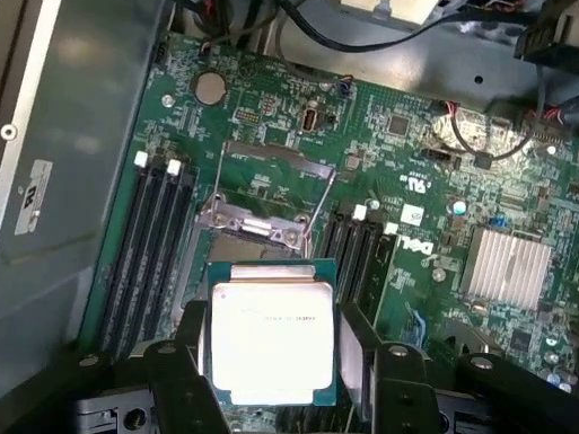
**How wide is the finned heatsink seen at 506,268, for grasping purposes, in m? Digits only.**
0.047

